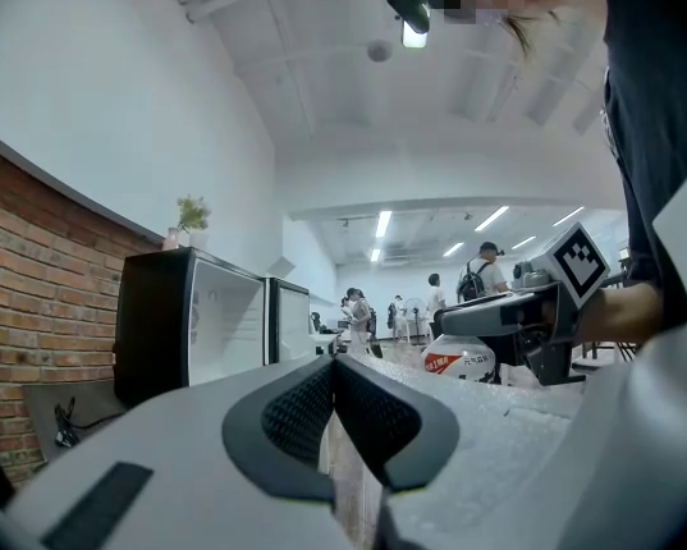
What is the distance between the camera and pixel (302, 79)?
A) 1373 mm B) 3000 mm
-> A
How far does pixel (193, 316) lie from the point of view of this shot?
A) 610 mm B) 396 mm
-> A
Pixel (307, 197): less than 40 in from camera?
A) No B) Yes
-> A
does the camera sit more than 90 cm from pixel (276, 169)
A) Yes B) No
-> A
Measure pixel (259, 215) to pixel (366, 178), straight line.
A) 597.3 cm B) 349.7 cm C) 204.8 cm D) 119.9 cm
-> D
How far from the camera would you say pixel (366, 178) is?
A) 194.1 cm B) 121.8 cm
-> A
